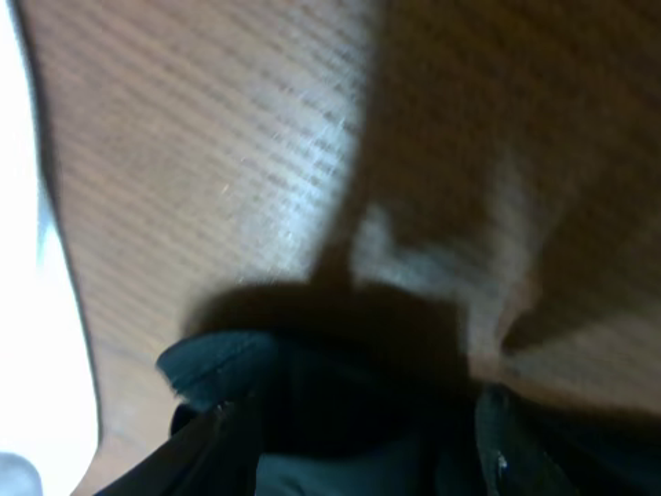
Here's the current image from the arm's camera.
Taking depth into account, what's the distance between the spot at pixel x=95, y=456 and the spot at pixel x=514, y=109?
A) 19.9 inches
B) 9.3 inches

B)

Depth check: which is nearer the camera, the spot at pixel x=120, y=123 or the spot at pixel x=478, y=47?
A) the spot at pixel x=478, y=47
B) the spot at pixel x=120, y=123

A)

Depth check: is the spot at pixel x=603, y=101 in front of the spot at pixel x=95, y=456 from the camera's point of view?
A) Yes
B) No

A)

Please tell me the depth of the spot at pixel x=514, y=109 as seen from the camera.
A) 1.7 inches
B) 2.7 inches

B)

